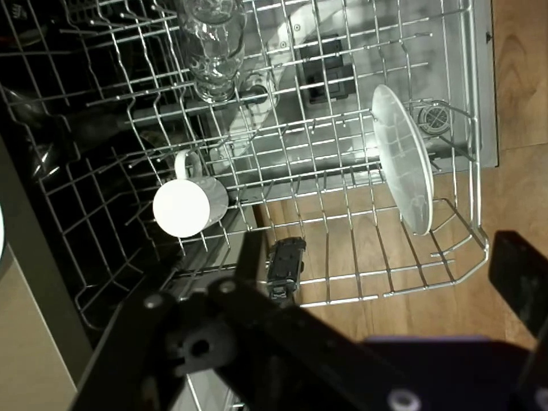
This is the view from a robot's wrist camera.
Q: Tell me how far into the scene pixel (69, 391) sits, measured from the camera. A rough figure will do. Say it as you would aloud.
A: Forty-three centimetres
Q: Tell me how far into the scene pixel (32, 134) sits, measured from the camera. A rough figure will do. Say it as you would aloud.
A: Fifty-four centimetres
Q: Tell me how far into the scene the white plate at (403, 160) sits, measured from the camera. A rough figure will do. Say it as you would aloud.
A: Fifty-four centimetres
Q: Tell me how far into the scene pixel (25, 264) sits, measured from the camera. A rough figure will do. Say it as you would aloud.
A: Thirty-nine centimetres
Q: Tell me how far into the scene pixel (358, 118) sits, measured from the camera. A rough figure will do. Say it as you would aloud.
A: Sixty-three centimetres
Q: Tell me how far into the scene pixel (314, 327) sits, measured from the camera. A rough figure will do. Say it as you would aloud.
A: Nine centimetres
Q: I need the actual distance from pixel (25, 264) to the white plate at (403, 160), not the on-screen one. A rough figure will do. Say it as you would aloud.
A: Forty-four centimetres
